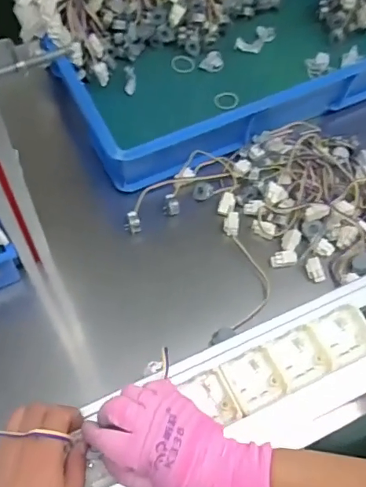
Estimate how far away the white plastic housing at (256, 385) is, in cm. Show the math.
Edge pixels: (240, 355), (266, 405)
Physical span ~ 5.2 cm
Span in the image = sqrt((266 - 240)**2 + (405 - 355)**2) = 56 px
Focal length ~ 470 px
Depth = focal length * physical span / span in the image = 470 * 5.2 / 56 = 43.6 cm
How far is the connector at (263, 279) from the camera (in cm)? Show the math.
Edge pixels: (237, 212), (222, 341)
Physical span ~ 17.5 cm
Span in the image = sqrt((237 - 222)**2 + (341 - 212)**2) = 130 px
Depth = focal length * physical span / span in the image = 470 * 17.5 / 130 = 63.3 cm
